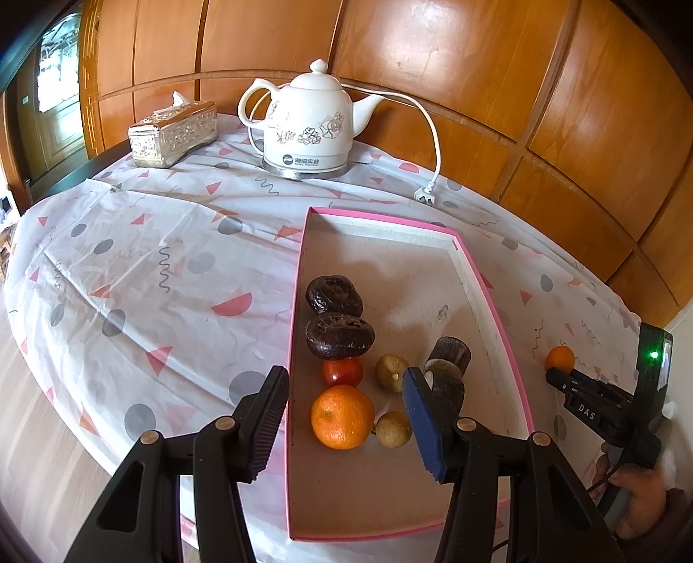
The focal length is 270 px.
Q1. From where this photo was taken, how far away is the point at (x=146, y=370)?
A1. 16 cm

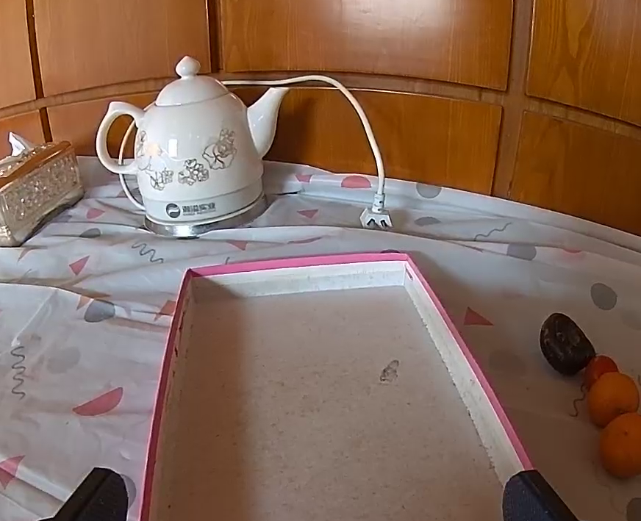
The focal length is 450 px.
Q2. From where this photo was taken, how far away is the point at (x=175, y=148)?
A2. 45 cm

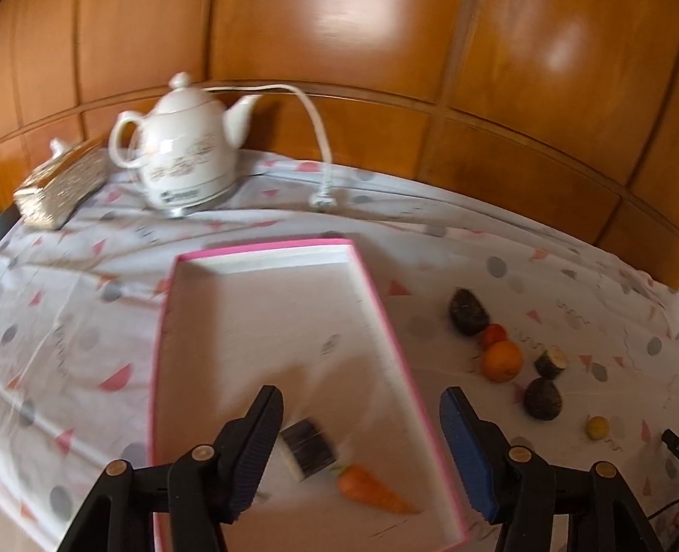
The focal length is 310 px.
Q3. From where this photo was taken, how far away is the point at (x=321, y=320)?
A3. 28 cm

